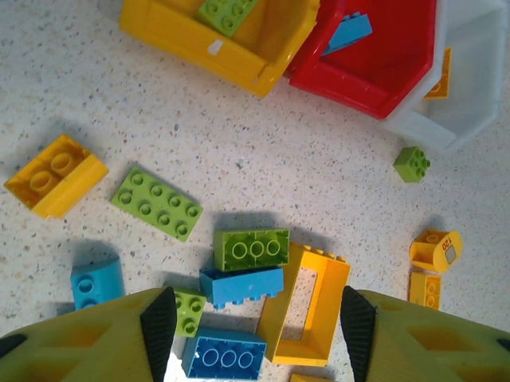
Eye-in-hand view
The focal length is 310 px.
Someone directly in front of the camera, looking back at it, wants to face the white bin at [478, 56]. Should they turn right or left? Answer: left
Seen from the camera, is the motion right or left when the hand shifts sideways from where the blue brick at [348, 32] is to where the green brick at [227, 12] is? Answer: left
